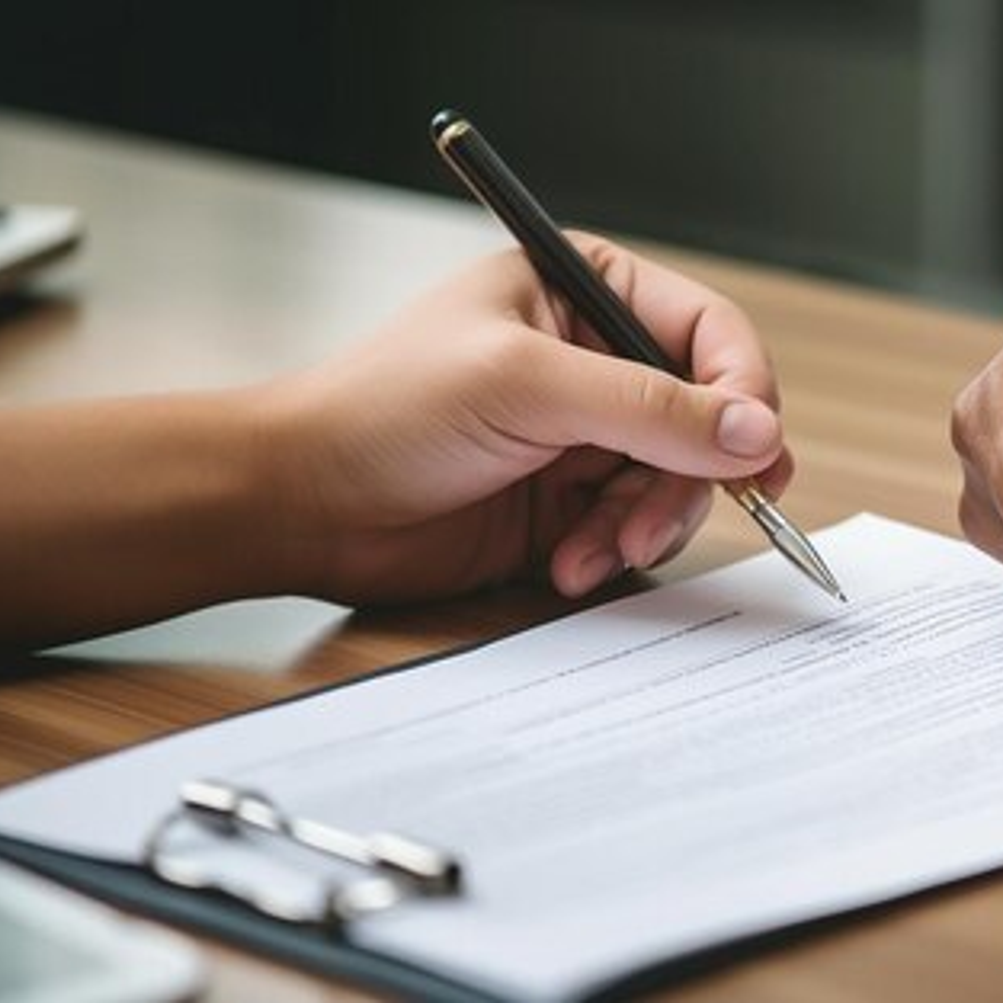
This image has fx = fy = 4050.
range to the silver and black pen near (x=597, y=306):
90.5 centimetres
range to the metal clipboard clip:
73.0 centimetres
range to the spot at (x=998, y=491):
85.6 centimetres
